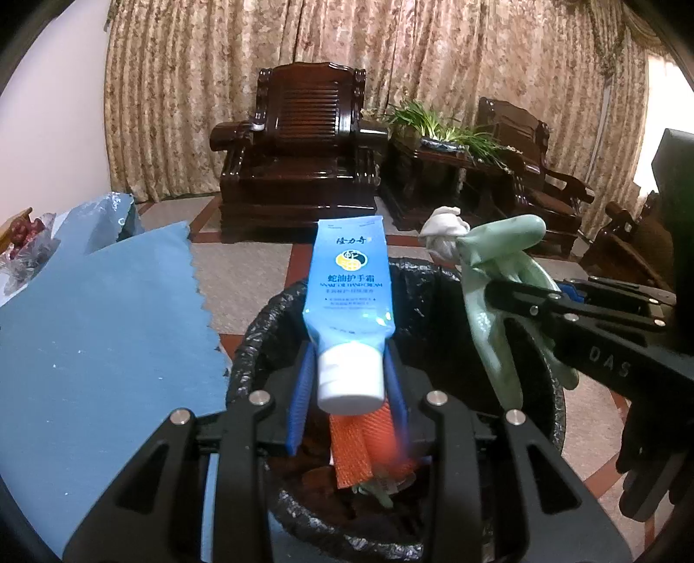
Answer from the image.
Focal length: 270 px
estimated 3D distance, the surface at (463,255) to the surface at (191,313):
12.2 inches.
the surface at (327,389)/the surface at (223,232) farther from lens:
The surface at (223,232).
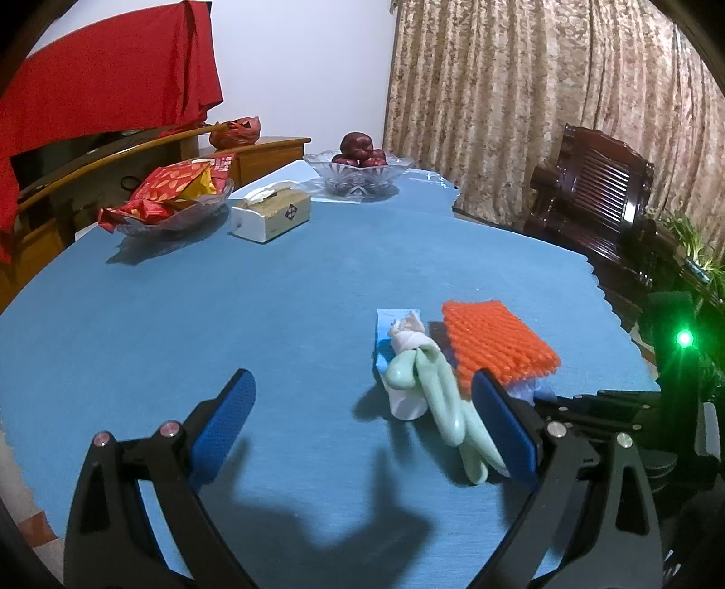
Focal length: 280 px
estimated 3D distance, the surface at (166,103) to the surface at (276,141):
24.6 inches.
the surface at (293,526)/the surface at (277,318) farther from lens:
The surface at (277,318).
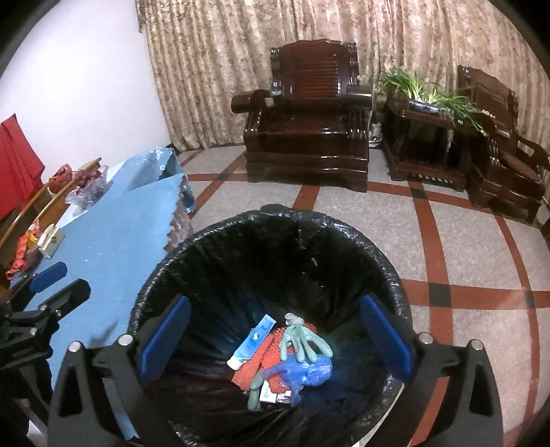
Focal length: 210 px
estimated 3D distance, the surface at (314,264) to the surface at (300,214):
3.1 inches.
the surface at (300,214)/the surface at (289,280) farther from lens:
The surface at (289,280).
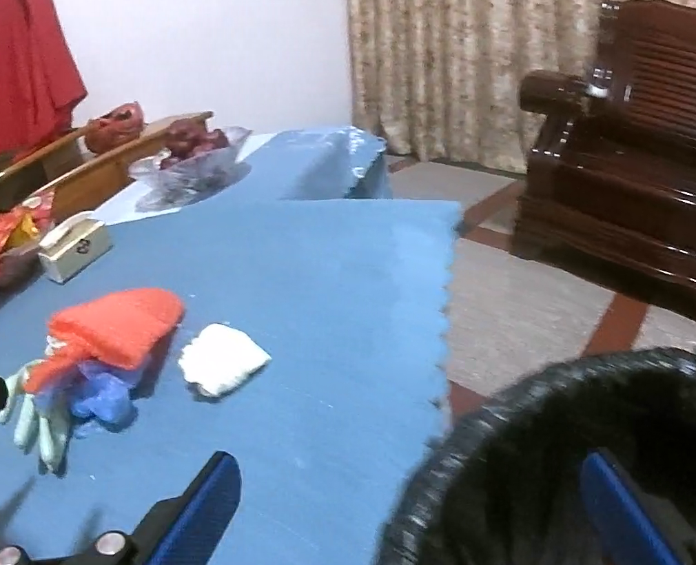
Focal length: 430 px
estimated 3D distance, the surface at (376,258) to the surface at (459,33):
81.3 inches.
the surface at (459,33)/the surface at (588,24) farther from lens:
The surface at (459,33).
